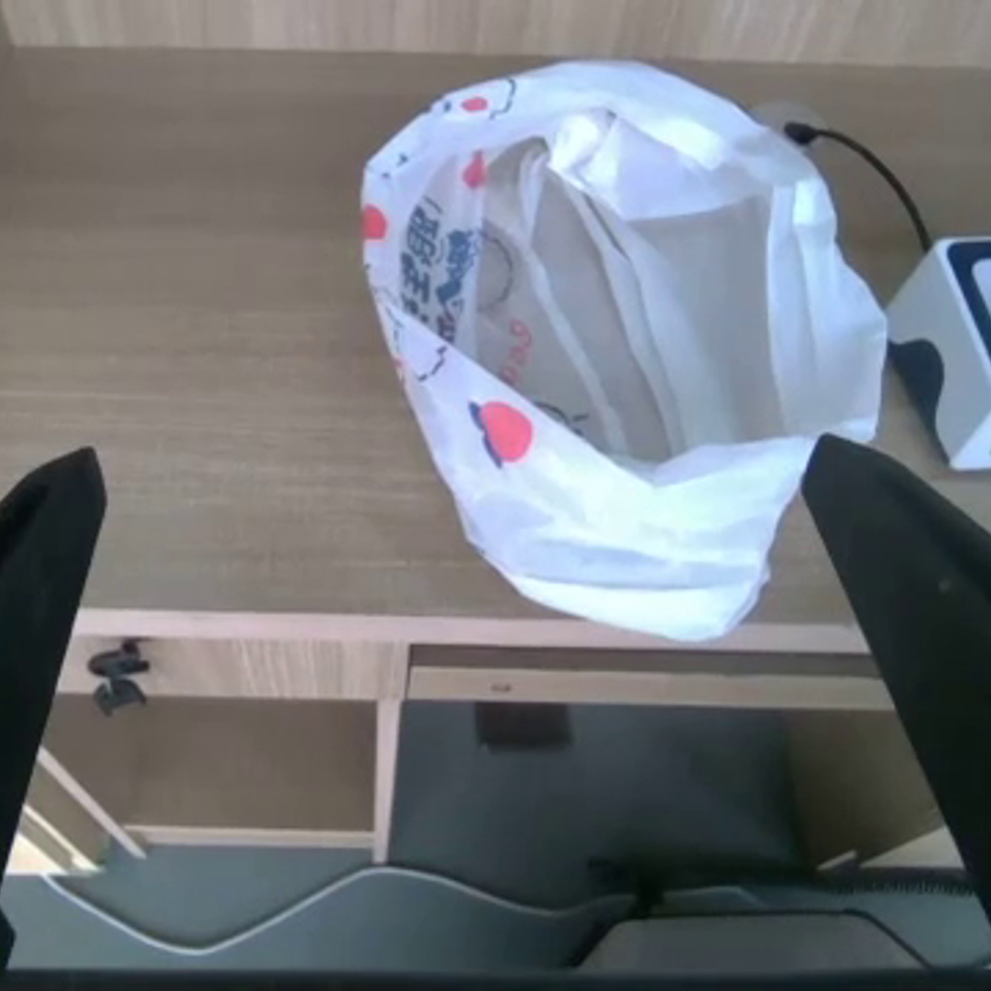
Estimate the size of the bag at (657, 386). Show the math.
Real span ≈ 29.4 cm
Opposite edges: (522, 76), (754, 606)
Span in pixels = √((754 − 522)² + (606 − 76)²) = 579 px
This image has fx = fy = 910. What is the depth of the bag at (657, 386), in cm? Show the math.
Depth = focal length × real span ÷ span in pixels = 910 × 29.4 ÷ 579 = 46.2 cm
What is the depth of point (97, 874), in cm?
101.1
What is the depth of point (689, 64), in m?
0.670
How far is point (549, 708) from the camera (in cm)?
113.3
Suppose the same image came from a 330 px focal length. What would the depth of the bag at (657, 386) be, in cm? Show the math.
Depth = focal length × real span ÷ span in pixels = 330 × 29.4 ÷ 579 = 16.8 cm
